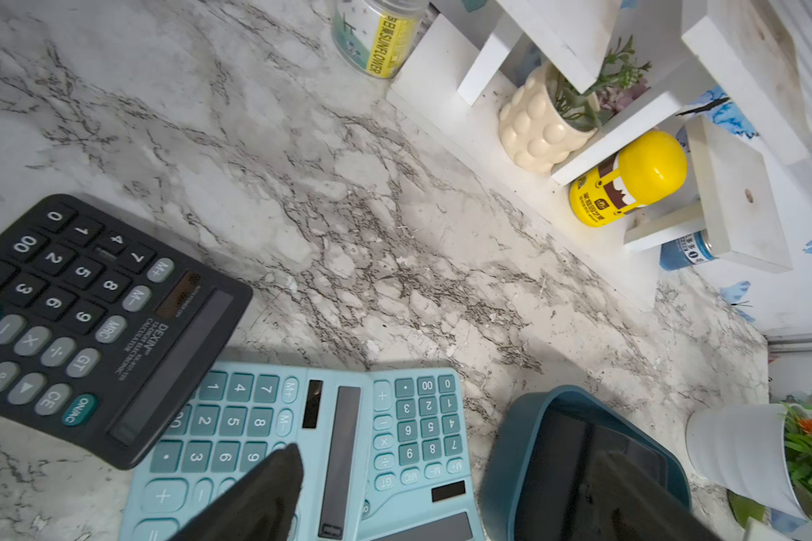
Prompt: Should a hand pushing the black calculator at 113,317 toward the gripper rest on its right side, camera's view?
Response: No

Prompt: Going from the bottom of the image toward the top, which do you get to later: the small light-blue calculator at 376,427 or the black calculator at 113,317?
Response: The black calculator

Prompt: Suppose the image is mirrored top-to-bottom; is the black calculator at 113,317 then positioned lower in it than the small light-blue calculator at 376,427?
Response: Yes

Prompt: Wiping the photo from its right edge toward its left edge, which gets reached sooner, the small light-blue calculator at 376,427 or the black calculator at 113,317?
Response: The small light-blue calculator

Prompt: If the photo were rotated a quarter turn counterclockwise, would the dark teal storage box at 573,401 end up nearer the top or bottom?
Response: Top

